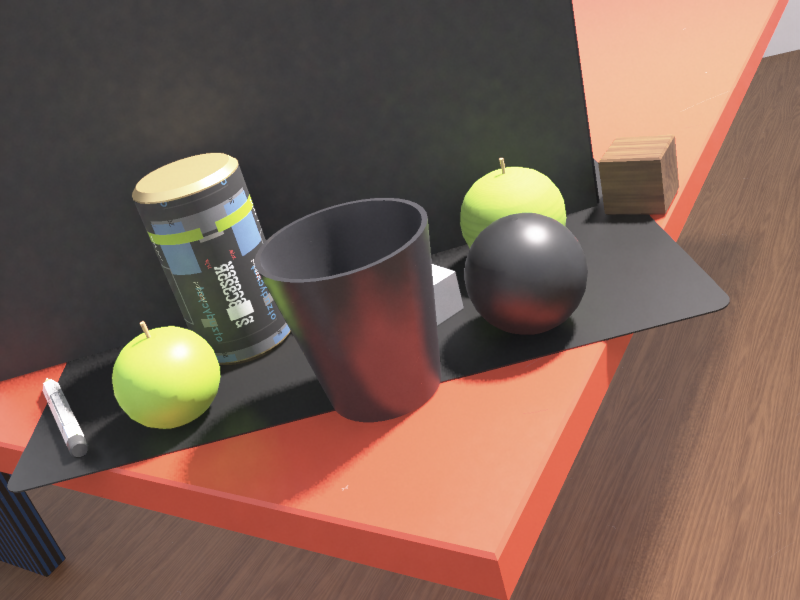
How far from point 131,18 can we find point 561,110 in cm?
28.4

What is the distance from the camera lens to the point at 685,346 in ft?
5.989

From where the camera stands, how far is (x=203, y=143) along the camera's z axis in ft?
1.763

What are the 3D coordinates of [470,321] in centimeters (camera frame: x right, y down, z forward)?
(4.3, 1.3, 50.6)

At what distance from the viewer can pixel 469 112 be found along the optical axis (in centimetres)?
55.7

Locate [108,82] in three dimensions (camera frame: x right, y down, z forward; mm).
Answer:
(-181, -135, 511)

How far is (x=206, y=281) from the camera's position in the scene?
1.627 ft

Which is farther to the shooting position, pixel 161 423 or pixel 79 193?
pixel 79 193

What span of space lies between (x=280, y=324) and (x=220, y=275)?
0.184 ft

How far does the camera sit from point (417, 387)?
0.435 meters

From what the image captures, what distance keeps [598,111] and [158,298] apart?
44.7 cm

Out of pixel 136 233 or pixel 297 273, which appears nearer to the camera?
pixel 297 273

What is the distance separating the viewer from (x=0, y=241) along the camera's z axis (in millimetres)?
545

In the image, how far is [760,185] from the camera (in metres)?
2.402

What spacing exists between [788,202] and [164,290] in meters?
2.115

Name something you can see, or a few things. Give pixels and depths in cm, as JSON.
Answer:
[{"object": "cup", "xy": [362, 309], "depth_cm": 39.5}, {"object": "ball", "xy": [526, 273], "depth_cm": 43.5}]

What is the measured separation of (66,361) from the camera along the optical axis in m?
0.591

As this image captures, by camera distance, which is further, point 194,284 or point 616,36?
point 616,36
